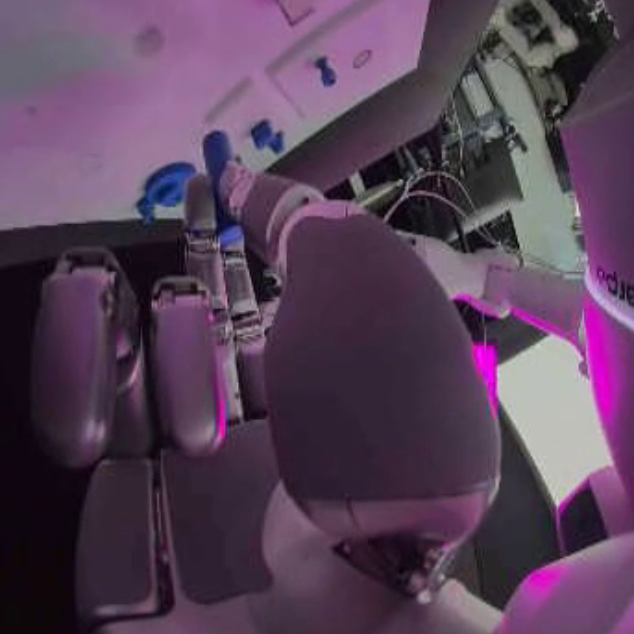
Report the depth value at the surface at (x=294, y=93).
20.1 centimeters.

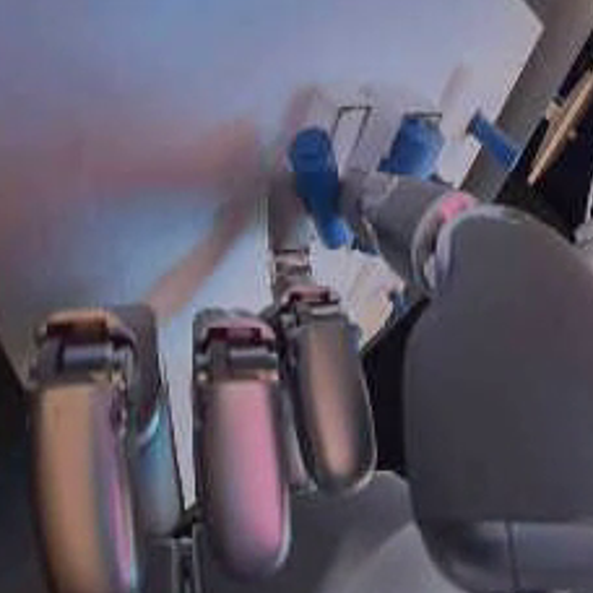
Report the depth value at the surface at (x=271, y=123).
11.6 centimeters.

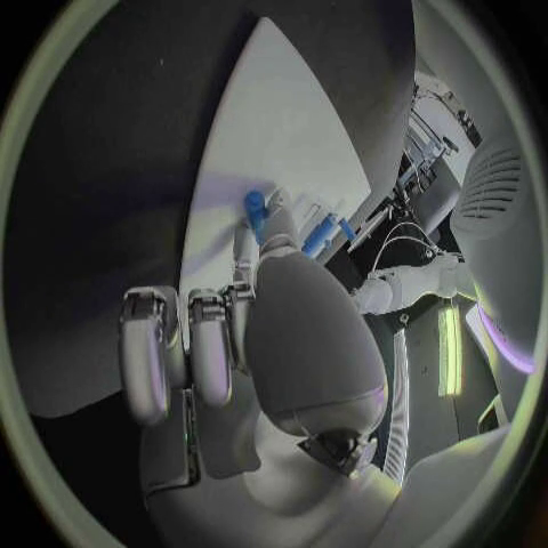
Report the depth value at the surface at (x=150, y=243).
8.1 centimeters.

